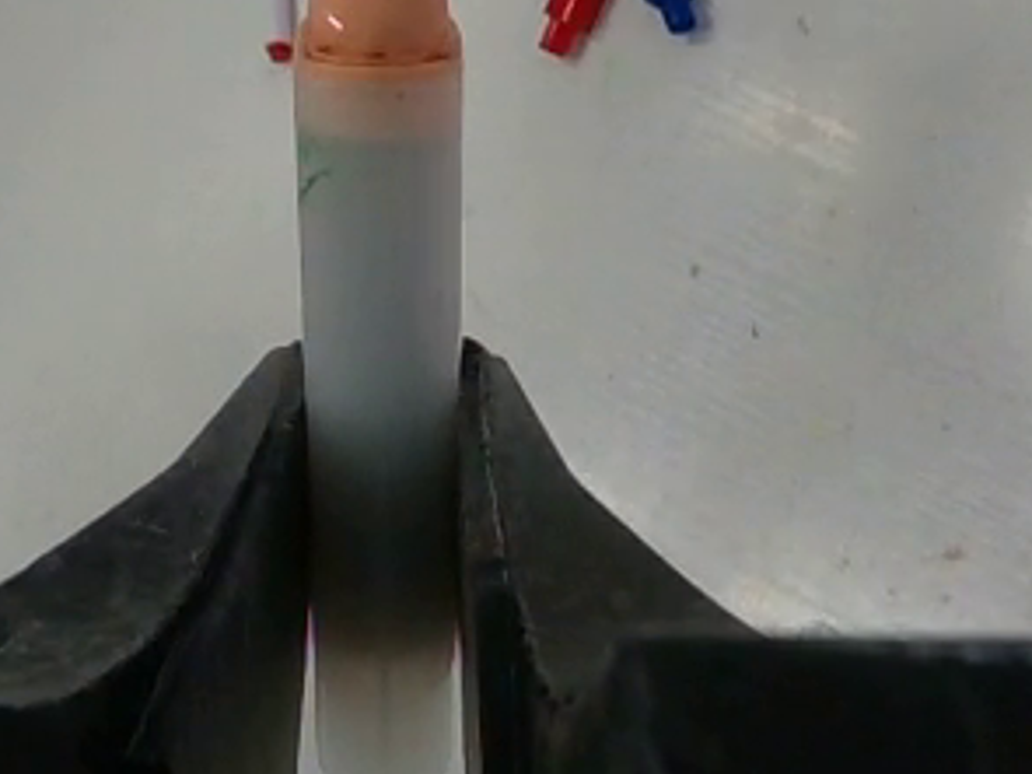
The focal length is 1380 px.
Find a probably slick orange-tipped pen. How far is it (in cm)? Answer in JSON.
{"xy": [383, 47], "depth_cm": 11.1}
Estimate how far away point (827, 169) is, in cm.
37.5
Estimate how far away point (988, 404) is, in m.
0.335
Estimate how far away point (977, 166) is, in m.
0.349
